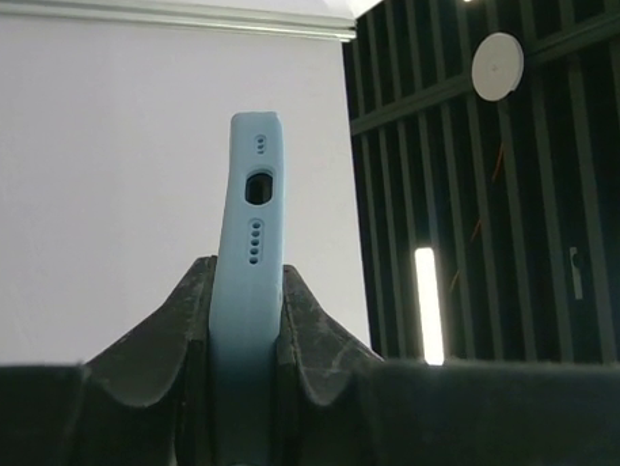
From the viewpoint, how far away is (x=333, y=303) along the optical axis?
1031 mm

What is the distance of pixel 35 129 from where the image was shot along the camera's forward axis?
0.81 metres

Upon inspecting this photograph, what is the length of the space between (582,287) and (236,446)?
216.8 cm

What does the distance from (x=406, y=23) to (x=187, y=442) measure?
2793mm

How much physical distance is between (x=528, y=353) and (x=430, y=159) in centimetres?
88.3

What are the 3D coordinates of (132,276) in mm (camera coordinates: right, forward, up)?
(-268, 865, -65)

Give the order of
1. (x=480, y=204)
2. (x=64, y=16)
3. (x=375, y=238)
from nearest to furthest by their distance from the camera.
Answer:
1. (x=64, y=16)
2. (x=480, y=204)
3. (x=375, y=238)

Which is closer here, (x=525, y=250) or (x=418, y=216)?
(x=525, y=250)

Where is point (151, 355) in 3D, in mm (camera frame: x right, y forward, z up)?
(-23, 83, -18)

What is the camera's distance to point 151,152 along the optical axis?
888 mm

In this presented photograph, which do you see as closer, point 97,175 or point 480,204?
point 97,175

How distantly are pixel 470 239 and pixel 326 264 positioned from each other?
5.026 feet

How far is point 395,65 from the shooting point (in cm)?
275.1

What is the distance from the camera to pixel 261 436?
10.1 cm

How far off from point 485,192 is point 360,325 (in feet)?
4.65

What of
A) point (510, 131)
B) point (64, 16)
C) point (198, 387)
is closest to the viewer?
point (198, 387)

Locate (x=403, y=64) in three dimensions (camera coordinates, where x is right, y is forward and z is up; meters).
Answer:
(0.423, 2.697, 0.773)

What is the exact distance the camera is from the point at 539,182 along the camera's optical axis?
7.115 feet

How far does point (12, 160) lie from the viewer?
0.79 meters

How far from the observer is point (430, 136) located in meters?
2.58

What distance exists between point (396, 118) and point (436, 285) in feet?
2.58

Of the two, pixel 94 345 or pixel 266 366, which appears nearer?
pixel 266 366

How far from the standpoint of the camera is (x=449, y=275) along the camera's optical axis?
2.54m
